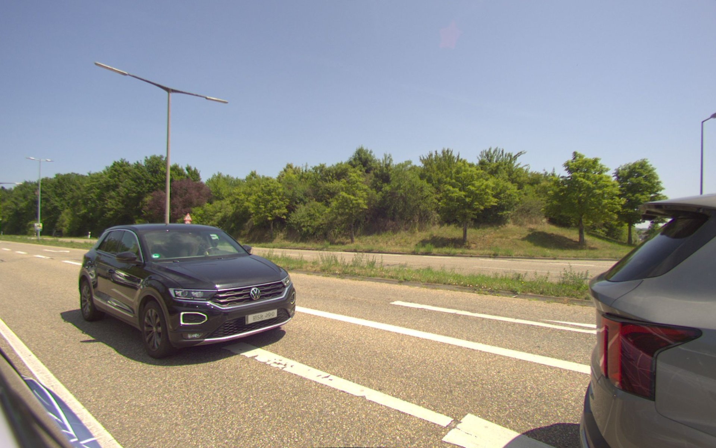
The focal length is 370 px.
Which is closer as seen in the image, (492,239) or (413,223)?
(492,239)

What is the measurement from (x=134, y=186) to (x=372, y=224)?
4351 cm

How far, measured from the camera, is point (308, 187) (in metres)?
40.9

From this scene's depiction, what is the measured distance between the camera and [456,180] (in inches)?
1109

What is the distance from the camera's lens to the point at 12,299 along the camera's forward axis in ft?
25.5

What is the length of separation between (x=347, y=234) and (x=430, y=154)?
447 inches

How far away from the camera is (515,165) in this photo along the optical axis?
3562 centimetres

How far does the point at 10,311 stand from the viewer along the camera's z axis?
655 cm

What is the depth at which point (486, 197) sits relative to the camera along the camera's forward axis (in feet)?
92.4

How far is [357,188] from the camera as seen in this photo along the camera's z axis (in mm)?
31645

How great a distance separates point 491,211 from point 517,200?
2301 millimetres

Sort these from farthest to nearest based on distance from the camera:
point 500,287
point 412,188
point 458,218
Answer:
point 412,188 > point 458,218 > point 500,287

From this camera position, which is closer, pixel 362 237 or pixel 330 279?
pixel 330 279

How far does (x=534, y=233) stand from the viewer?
30.8 meters

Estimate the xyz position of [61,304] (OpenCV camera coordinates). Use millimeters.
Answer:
(-5557, 1523, 7107)

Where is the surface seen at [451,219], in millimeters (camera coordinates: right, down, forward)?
(7373, -231, 27660)

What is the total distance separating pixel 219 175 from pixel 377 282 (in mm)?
47176

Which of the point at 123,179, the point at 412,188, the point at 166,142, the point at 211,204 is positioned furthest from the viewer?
the point at 123,179

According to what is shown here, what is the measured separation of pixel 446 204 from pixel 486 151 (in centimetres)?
1697

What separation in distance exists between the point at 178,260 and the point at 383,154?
99.6 feet

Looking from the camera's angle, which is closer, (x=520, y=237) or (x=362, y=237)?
(x=520, y=237)

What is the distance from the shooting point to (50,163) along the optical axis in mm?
41025

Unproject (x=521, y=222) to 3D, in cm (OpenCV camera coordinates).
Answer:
(1485, -3, 3272)
